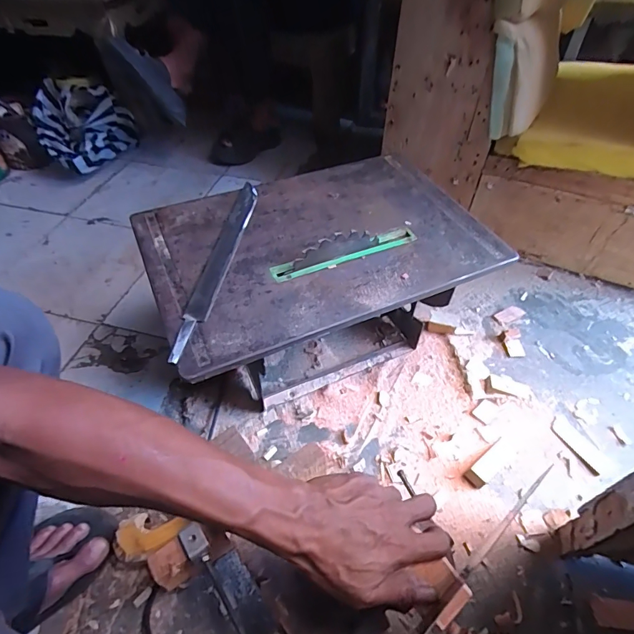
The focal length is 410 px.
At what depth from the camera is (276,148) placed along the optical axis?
4.102 ft

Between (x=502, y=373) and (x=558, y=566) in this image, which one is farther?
(x=502, y=373)

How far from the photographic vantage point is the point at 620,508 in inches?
18.24

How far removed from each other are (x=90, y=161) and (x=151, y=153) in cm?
18.3

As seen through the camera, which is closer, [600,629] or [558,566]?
[600,629]

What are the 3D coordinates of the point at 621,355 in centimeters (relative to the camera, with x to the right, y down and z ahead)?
(57.4, 7.2, 77.8)

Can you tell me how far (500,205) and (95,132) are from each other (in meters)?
1.058

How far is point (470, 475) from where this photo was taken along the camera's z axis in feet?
2.030

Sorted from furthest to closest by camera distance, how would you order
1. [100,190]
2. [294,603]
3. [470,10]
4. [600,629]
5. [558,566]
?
[100,190] → [470,10] → [558,566] → [600,629] → [294,603]

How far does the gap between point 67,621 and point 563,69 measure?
1.407 meters

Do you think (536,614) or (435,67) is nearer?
(536,614)

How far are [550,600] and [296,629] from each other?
0.331m

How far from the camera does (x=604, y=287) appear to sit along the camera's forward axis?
90.7 cm

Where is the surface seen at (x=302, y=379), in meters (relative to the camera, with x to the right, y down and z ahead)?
(-0.025, 0.112, 0.737)

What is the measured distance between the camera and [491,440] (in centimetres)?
66.0

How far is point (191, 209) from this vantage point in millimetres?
650

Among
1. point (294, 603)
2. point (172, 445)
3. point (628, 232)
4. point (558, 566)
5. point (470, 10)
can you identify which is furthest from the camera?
point (628, 232)

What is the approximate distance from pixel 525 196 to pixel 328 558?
824mm

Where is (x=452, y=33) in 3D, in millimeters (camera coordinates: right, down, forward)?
(249, -523, 759)

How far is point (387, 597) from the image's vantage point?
1.084ft

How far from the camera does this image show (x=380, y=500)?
0.364 meters

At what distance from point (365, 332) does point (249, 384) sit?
9.75 inches

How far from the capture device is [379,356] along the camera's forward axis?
772mm
